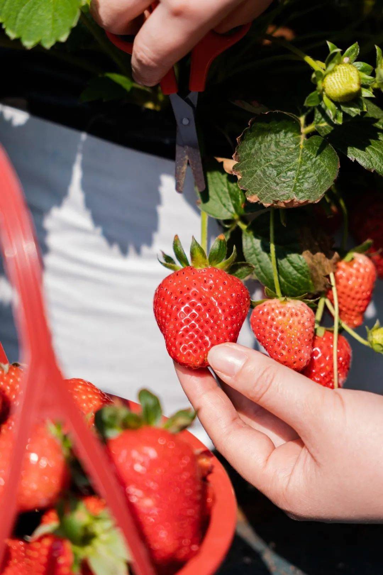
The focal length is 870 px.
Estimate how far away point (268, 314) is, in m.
0.444
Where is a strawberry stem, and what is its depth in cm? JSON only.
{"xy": [335, 328], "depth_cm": 45.6}
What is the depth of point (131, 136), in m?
0.488
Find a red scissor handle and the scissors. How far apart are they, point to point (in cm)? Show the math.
Red scissor handle: pixel (197, 57), depth ~ 42.2 cm
Scissors: pixel (189, 100), depth ~ 44.4 cm
Gap across the image ~ 1.7 cm
Depth gap = 44.4 - 42.2 = 2.2 cm
Total distance = sqrt(gap across the image**2 + depth gap**2) = sqrt(1.7**2 + 2.2**2) = 2.8 cm
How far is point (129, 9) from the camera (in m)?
0.383
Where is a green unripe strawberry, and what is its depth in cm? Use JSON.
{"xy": [342, 83], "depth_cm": 39.9}
